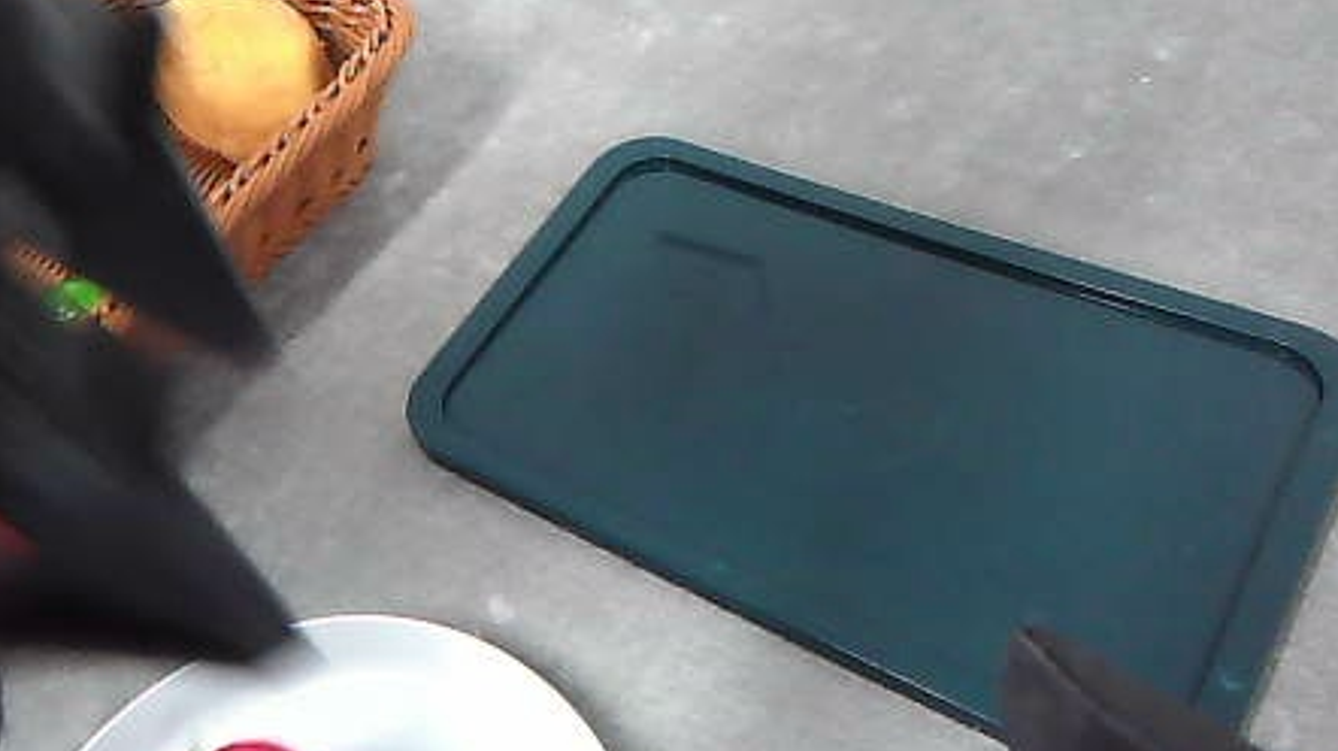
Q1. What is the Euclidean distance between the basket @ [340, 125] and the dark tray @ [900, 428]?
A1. 0.220 m

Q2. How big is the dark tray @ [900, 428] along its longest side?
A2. 0.267 m

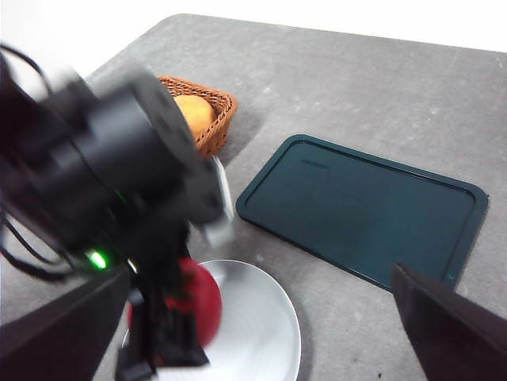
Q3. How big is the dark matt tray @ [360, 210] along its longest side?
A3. 0.266 m

